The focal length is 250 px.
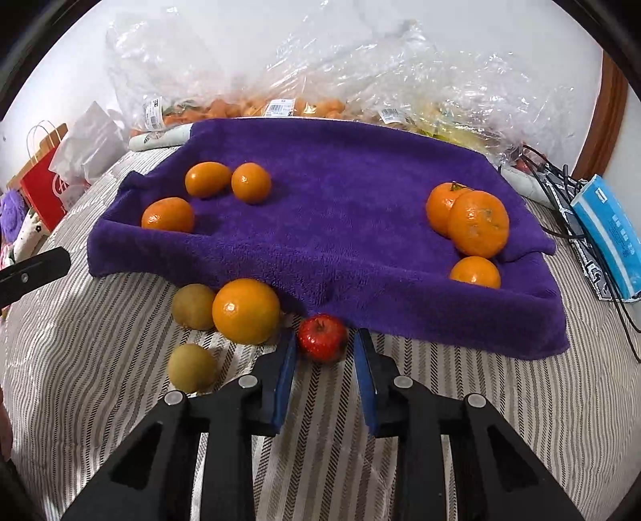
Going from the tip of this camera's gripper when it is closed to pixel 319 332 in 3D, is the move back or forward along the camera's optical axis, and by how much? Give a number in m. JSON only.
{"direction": "back", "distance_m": 0.018}

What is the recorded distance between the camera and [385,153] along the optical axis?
0.242m

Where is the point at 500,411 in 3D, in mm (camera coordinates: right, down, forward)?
(100, 79, 98)

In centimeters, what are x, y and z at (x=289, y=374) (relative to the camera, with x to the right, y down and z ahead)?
(-1.4, 3.9, 8.9)

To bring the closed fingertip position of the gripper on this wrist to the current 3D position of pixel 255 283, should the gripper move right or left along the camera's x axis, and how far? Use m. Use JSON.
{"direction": "left", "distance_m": 0.035}

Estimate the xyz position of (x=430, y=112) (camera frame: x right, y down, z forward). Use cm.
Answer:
(13.4, -20.6, 24.7)

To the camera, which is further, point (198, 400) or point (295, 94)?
point (295, 94)

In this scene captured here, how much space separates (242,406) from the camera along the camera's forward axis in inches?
2.57

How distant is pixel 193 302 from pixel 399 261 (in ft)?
0.415

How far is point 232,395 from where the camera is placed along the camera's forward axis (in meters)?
0.068

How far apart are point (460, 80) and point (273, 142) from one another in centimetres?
27.8

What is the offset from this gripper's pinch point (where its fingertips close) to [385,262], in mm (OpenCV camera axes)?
(38, -43, 28)

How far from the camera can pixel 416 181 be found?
221mm

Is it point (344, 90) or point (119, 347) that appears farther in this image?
point (344, 90)

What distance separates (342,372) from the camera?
11.8 centimetres

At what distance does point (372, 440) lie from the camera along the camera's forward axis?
96 millimetres

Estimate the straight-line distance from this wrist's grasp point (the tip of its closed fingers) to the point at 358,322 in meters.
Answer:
0.020

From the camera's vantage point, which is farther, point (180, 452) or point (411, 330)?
point (411, 330)

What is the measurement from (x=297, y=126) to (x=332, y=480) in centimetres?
30.9

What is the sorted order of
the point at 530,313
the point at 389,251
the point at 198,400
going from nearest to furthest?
the point at 198,400
the point at 530,313
the point at 389,251

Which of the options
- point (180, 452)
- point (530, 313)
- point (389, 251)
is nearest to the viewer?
point (180, 452)

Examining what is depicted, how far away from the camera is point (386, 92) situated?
267 mm

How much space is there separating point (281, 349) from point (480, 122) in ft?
1.086

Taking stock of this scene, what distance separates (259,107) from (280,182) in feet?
0.715

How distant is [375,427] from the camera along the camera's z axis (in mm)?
63

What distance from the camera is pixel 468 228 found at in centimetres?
12.6

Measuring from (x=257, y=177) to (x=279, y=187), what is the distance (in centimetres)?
3.2
